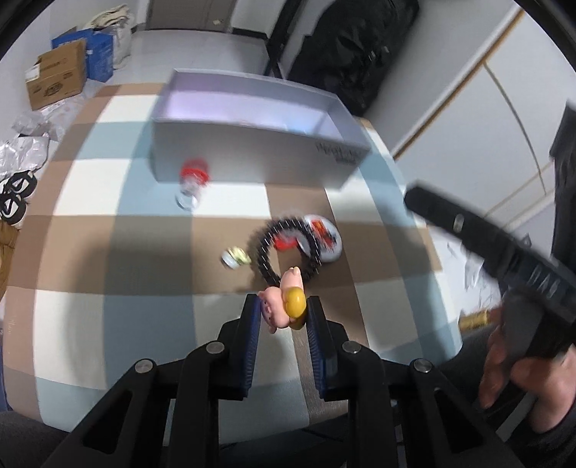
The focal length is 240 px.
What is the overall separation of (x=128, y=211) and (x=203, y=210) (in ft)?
0.201

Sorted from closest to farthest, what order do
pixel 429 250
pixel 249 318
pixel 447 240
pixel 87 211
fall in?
pixel 249 318, pixel 87 211, pixel 429 250, pixel 447 240

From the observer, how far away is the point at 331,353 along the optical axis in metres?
0.073

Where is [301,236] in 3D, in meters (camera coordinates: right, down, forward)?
(0.010, 0.002, 0.184)

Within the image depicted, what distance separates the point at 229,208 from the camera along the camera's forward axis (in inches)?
7.25

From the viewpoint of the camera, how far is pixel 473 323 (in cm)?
75.3

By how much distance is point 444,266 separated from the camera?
938mm

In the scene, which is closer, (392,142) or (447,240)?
(392,142)

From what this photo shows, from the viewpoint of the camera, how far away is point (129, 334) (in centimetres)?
11.1

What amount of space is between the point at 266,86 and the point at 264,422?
0.288 metres

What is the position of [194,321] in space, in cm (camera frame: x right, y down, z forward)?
(-5.8, 5.4, 13.2)

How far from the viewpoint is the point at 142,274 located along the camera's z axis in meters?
0.133

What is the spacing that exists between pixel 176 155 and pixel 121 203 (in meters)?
0.058

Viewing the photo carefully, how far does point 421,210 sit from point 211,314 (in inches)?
5.43

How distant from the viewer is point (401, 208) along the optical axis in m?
0.272

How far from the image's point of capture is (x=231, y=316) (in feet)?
0.469

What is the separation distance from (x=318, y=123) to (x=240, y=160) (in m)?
0.139

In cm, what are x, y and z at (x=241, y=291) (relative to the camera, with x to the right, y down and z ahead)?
(-3.1, 3.9, 15.4)

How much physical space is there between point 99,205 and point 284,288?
0.515ft

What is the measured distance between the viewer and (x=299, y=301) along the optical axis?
10.5 centimetres

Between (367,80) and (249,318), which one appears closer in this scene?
(249,318)

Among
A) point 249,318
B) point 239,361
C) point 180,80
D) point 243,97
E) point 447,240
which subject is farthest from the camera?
point 447,240
